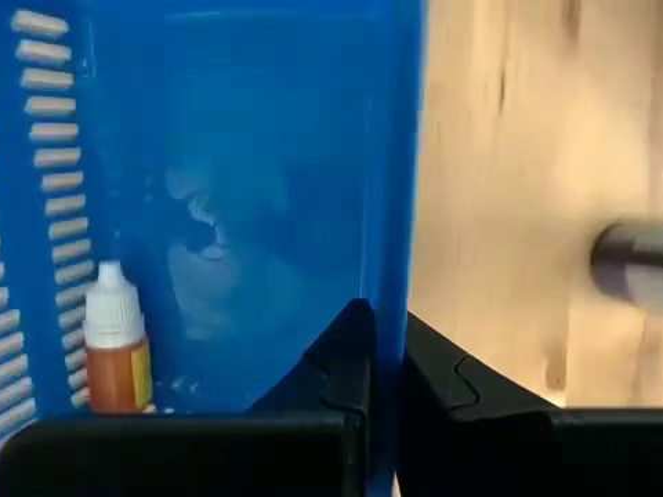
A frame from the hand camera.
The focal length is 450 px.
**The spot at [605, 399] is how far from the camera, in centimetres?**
18.7 cm

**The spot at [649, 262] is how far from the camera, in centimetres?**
15.0 cm

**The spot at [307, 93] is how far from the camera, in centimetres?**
15.9 cm

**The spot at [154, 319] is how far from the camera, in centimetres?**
17.9 cm

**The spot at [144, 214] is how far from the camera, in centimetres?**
17.3 cm

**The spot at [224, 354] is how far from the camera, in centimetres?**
17.8 cm

